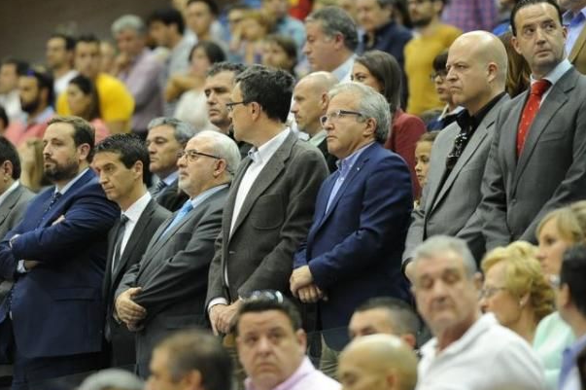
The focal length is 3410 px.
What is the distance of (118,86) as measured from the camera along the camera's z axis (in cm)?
2326

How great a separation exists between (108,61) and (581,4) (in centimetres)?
1172

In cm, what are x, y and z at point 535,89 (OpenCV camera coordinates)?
(96, -41, 1349)

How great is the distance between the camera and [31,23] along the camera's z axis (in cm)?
3685

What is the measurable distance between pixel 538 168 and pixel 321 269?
109 cm

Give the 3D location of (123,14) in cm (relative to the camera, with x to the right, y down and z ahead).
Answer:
(-174, -186, 3500)

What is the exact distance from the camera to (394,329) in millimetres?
10916

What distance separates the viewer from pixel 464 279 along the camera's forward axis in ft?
34.2

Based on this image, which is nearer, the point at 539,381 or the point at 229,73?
the point at 539,381

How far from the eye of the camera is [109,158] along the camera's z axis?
15782 millimetres

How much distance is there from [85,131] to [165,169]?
22.4 inches

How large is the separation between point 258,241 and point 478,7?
918 centimetres

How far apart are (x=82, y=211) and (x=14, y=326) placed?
2.11 ft

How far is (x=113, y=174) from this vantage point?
15.8 meters

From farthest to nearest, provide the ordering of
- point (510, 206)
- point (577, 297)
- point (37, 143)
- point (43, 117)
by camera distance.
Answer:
1. point (43, 117)
2. point (37, 143)
3. point (510, 206)
4. point (577, 297)

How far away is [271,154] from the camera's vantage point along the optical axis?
587 inches

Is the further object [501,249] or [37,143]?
[37,143]

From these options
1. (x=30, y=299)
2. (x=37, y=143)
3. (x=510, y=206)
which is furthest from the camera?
(x=37, y=143)

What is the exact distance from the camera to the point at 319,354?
507 inches

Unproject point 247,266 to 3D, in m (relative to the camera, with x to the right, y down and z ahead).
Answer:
(-0.19, 0.30, 14.44)

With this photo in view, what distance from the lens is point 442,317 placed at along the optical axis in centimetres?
1034

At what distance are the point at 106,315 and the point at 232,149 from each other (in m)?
1.01

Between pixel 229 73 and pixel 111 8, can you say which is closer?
pixel 229 73
